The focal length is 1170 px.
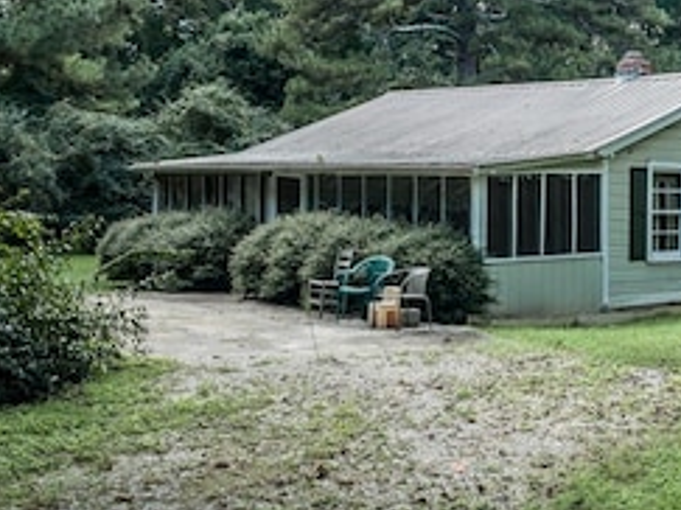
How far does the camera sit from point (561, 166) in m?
14.6

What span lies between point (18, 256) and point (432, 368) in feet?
10.9

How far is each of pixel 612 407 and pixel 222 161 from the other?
41.1 ft

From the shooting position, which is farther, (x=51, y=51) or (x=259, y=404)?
(x=51, y=51)

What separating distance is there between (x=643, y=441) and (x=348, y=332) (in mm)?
6073

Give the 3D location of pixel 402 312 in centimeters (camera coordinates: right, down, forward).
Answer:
(69, 63, 1309)

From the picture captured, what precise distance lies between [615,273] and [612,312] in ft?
1.68

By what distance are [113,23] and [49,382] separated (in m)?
11.1

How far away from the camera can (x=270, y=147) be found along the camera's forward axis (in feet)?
67.5

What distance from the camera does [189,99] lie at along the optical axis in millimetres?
29052

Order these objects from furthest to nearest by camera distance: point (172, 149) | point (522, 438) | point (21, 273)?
point (172, 149) > point (21, 273) > point (522, 438)

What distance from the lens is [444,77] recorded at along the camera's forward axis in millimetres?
30865

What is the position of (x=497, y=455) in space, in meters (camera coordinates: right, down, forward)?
(0.89, 1.13, 6.64)

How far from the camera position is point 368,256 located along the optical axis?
14567 mm

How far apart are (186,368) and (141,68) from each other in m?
21.1

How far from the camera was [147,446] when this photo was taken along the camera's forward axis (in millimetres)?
7009

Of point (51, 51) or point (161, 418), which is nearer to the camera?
point (161, 418)

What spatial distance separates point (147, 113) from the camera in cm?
3492

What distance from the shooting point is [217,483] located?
6188 mm

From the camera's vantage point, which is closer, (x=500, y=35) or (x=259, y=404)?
(x=259, y=404)

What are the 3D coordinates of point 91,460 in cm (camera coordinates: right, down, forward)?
(-132, 110, 673)

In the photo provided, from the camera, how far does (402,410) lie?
7.99 meters

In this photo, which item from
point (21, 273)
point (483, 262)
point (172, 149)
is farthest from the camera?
point (172, 149)
